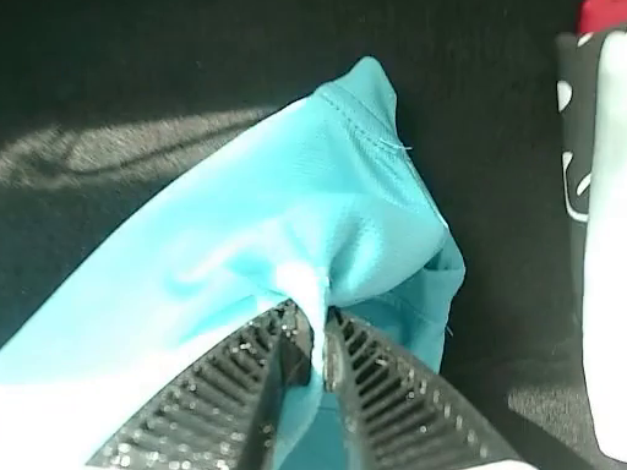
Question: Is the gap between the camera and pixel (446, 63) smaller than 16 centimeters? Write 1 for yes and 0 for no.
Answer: 0

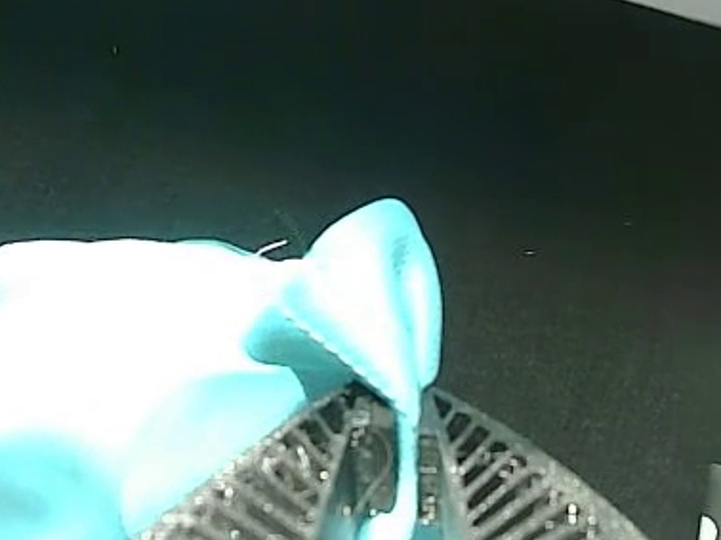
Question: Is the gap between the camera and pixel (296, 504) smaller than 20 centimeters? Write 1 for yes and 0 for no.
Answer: 1

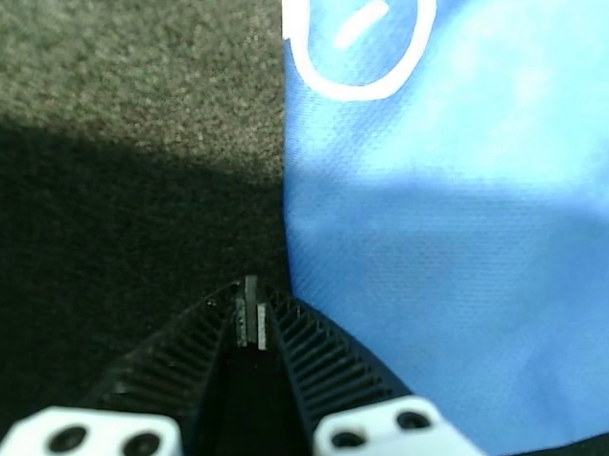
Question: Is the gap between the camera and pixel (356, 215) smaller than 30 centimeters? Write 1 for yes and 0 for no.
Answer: 1

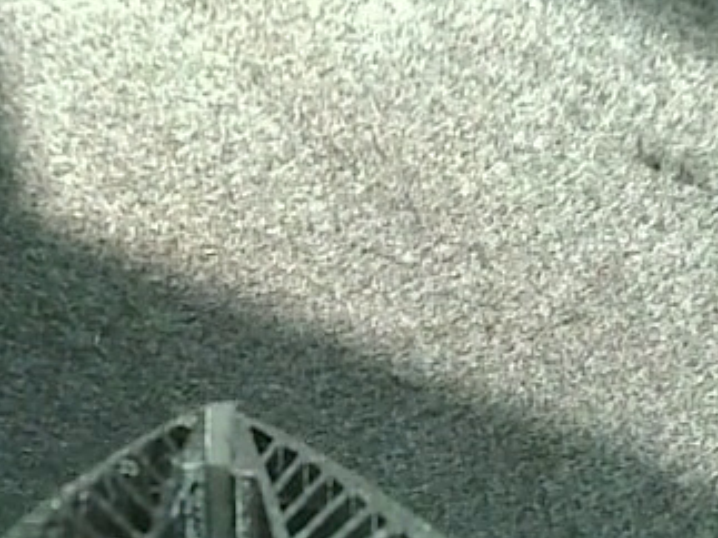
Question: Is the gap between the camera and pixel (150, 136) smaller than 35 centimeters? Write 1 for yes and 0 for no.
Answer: 1

